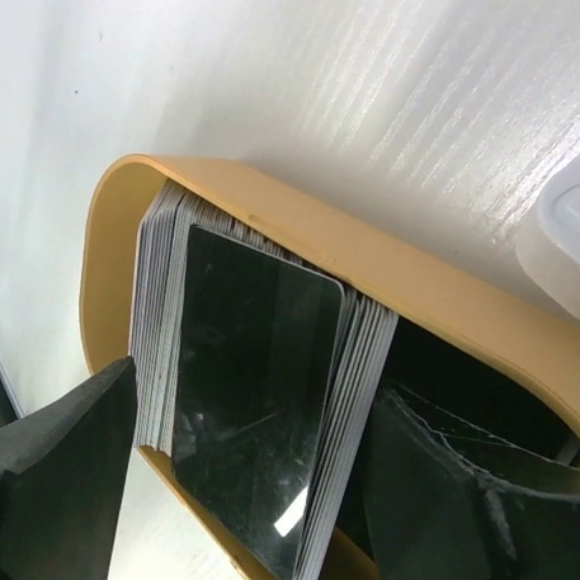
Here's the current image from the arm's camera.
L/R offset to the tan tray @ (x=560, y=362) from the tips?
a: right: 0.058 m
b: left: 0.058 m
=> a
